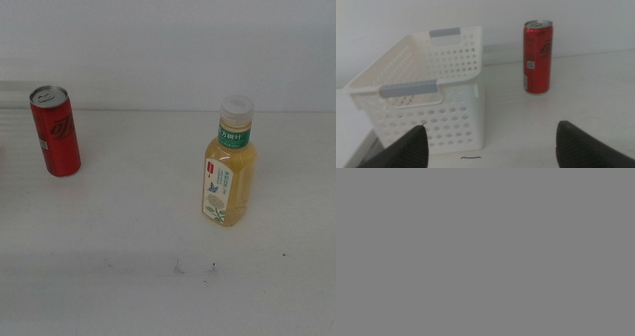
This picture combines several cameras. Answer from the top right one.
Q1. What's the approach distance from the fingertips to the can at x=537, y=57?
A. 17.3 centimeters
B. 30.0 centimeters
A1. B

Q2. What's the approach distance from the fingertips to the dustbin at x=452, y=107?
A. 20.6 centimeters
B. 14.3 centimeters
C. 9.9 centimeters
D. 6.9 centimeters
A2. B

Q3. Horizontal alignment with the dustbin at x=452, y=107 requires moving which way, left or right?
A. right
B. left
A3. B

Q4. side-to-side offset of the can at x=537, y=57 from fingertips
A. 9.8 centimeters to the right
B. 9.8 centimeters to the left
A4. A

